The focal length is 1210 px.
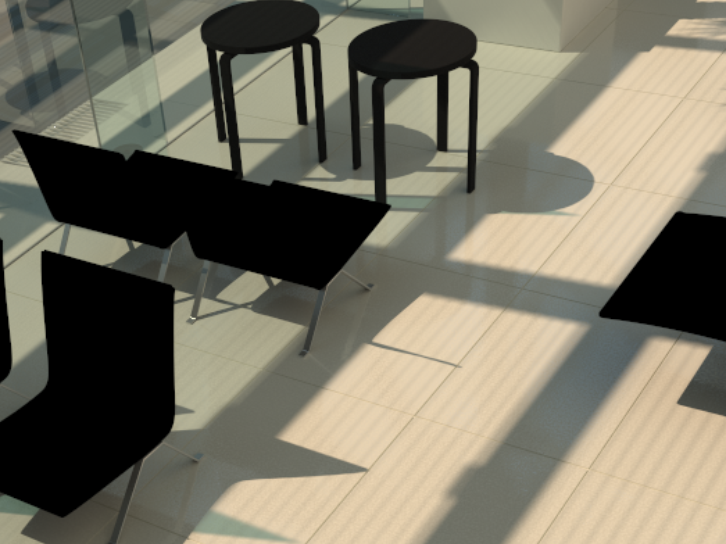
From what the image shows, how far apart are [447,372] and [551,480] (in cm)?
88

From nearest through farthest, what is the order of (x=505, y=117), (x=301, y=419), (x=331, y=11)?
(x=301, y=419) → (x=505, y=117) → (x=331, y=11)

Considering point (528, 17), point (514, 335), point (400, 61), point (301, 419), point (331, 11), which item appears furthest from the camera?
point (331, 11)

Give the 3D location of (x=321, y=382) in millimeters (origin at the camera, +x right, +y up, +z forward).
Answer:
(-191, -509, 5775)

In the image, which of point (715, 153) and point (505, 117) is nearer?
point (715, 153)

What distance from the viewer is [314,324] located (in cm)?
598

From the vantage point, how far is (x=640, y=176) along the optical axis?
7233mm

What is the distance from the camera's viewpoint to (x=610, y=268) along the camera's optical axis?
647 cm

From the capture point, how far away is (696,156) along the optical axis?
7391mm

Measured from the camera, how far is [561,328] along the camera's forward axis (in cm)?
605

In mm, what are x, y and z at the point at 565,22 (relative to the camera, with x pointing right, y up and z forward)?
(1278, 1537, 8647)

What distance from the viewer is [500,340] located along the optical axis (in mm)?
5986

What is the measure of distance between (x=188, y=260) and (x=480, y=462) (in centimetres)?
231

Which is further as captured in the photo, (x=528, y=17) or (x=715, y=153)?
(x=528, y=17)

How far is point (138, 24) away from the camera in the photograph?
22.3 feet

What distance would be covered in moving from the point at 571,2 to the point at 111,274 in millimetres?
4605

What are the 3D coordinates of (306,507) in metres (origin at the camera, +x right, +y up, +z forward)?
(-0.23, -0.97, 5.04)

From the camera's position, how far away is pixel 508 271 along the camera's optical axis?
6.50 metres

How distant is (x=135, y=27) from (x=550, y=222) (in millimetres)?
2434

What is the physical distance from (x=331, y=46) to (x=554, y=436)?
4455 millimetres

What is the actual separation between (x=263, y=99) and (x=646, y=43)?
2.51m

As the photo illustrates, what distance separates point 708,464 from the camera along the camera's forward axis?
16.9 ft
